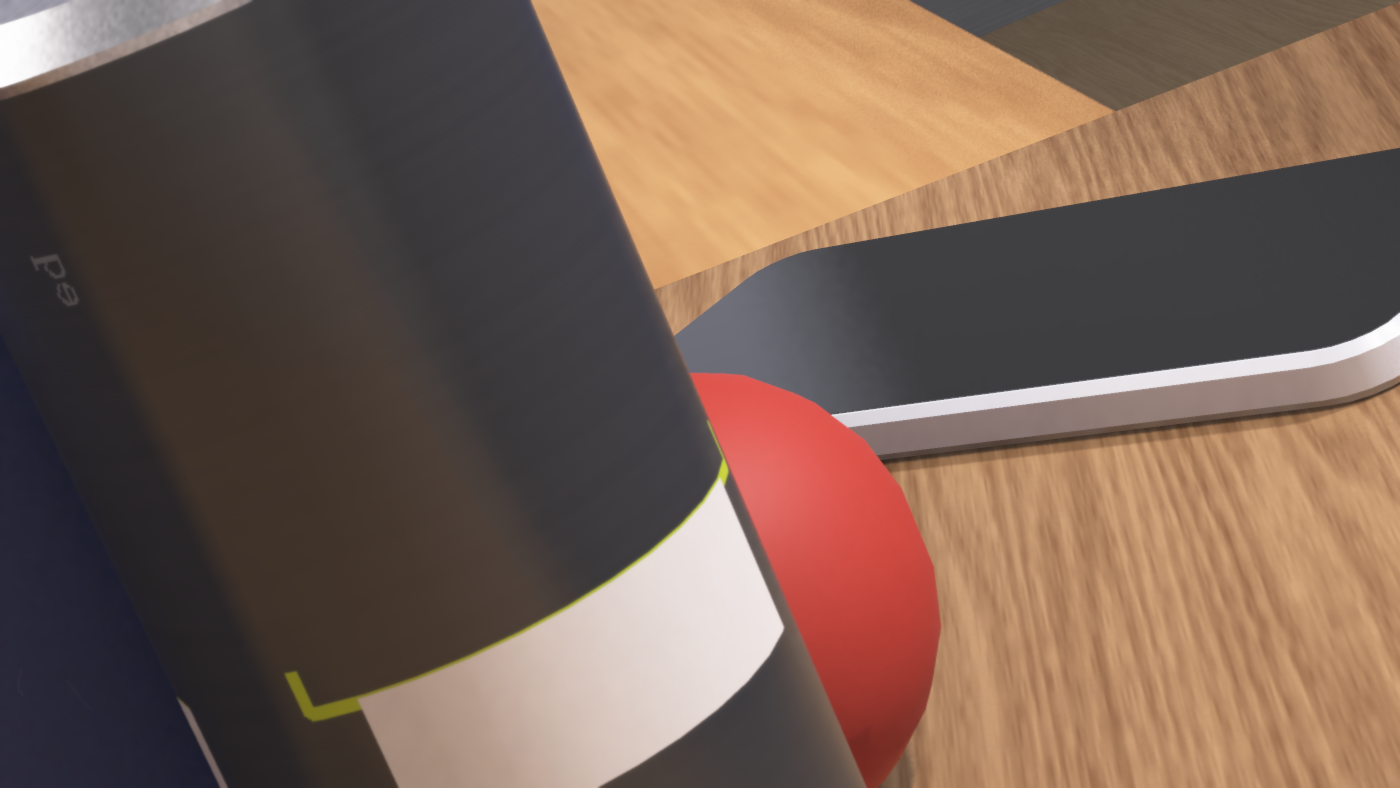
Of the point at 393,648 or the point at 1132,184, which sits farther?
the point at 1132,184

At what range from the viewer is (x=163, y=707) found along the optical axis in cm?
35.2

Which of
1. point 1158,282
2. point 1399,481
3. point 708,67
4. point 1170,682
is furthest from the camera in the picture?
point 708,67

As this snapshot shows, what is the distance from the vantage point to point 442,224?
11.60 inches

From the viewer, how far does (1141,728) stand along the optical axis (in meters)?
0.416

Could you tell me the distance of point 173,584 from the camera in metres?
0.306

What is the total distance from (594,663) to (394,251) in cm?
3.9

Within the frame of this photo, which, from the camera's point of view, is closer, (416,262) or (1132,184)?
(416,262)

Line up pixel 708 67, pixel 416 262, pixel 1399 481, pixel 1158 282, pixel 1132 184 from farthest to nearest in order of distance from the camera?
1. pixel 708 67
2. pixel 1132 184
3. pixel 1158 282
4. pixel 1399 481
5. pixel 416 262

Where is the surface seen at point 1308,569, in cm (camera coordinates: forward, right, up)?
(43.9, 7.3, -2.1)

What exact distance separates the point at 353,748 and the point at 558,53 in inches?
25.57

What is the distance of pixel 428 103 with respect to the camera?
0.294m

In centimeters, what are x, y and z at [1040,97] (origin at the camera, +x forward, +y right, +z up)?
(70.6, 6.6, 5.7)

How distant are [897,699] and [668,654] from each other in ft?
0.335

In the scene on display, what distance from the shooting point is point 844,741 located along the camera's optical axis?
332 mm

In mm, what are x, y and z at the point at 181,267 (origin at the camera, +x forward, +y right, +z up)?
(291, -41, 10)

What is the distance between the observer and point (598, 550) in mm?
303

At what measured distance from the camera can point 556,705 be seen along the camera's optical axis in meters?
0.303

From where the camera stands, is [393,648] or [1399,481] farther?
[1399,481]

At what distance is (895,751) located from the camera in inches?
16.22

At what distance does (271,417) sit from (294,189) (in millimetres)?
19

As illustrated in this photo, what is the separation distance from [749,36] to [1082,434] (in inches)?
14.51
